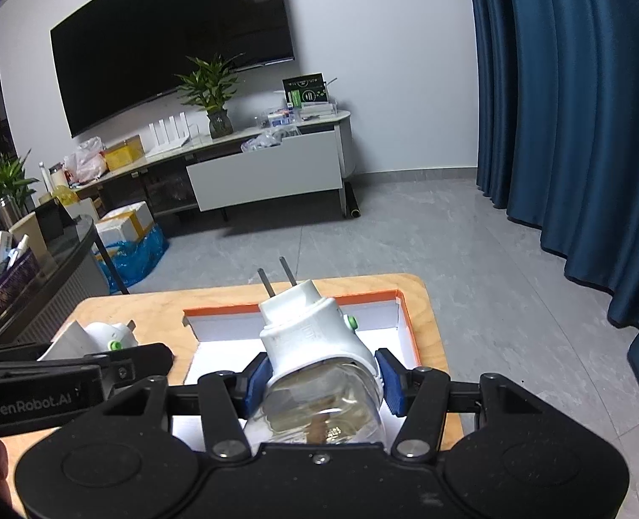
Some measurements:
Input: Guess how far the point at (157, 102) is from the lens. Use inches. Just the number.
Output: 54.6
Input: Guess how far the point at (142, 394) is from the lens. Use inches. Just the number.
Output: 2.9
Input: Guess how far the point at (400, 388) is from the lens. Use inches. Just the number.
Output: 3.8
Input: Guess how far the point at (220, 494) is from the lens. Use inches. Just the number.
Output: 1.6
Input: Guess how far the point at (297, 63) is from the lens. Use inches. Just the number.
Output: 53.2
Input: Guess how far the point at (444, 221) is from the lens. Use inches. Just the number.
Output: 51.1
